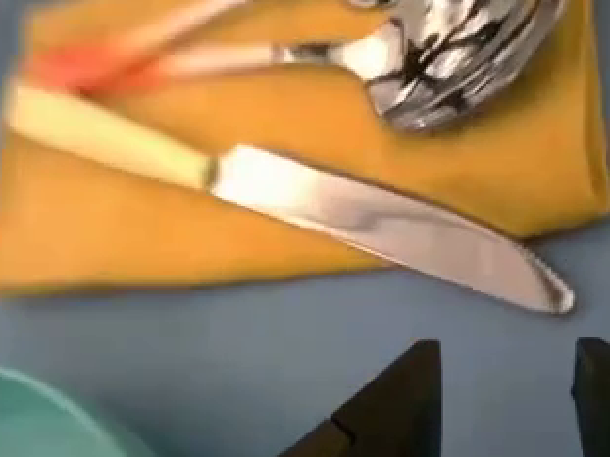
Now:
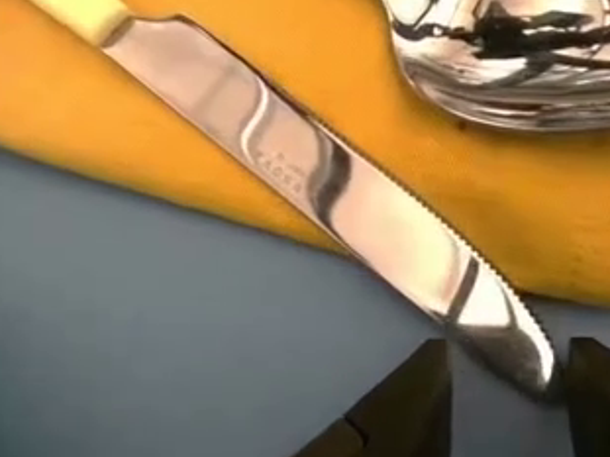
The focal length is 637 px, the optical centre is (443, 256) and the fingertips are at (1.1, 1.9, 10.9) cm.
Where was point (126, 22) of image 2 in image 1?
[214, 164]
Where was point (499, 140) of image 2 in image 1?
[458, 131]
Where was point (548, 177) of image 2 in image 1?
[495, 143]
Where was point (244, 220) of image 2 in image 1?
[328, 270]
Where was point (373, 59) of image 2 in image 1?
[362, 116]
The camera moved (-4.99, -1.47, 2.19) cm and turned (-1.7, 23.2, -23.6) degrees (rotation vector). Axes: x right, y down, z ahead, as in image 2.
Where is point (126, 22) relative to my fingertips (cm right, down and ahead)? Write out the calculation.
Same point in image 1: (214, 164)
Lens distortion: small
Without the rotation = (214, 164) rotated by (1.7, -23.2, 23.6) degrees = (-59, -51)
Disparity in x = -59 − 126 = -185 px
Pixels from centre = -59 − 443 = -502 px
Depth = (focal length × move right − pixels from centre × move ahead) ÷ disparity = (637 × (-4.99) − (-502) × 2.19) ÷ (-185) = (-3178.63 − (-1099.38)) ÷ (-185) = -2079.25 ÷ (-185) = 11.2 cm
Right of the camera = (x − centre x) × depth ÷ focal length = (126 − 443) × 11.2 ÷ 637 = -5.6 cm
Down from the camera = (y − centre y) × depth ÷ focal length = (22 − 256) × 11.2 ÷ 637 = -4.1 cm
From the fingertips = (right, down, depth) − fingertips = (-5.6, -4.1, 11.2) − (1.1, 1.9, 10.9) = (-6.7, -6.0, 0.3) cm
Would the fingertips close on that exact spot? no
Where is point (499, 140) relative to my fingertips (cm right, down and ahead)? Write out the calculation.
Same point in image 1: (458, 131)
Lens distortion: small
Without the rotation = (458, 131) rotated by (1.7, -23.2, 23.6) degrees = (253, 66)
Disparity in x = 253 − 499 = -246 px
Pixels from centre = 253 − 443 = -190 px
Depth = (focal length × move right − pixels from centre × move ahead) ÷ disparity = (637 × (-4.99) − (-190) × 2.19) ÷ (-246) = (-3178.63 − (-416.1)) ÷ (-246) = -2762.53 ÷ (-246) = 11.2 cm
Right of the camera = (x − centre x) × depth ÷ focal length = (499 − 443) × 11.2 ÷ 637 = 1.0 cm
Down from the camera = (y − centre y) × depth ÷ focal length = (140 − 256) × 11.2 ÷ 637 = -2.0 cm
From the fingertips = (right, down, depth) − fingertips = (1.0, -2.0, 11.2) − (1.1, 1.9, 10.9) = (-0.1, -3.9, 0.3) cm
Would the fingertips close on that exact spot? no
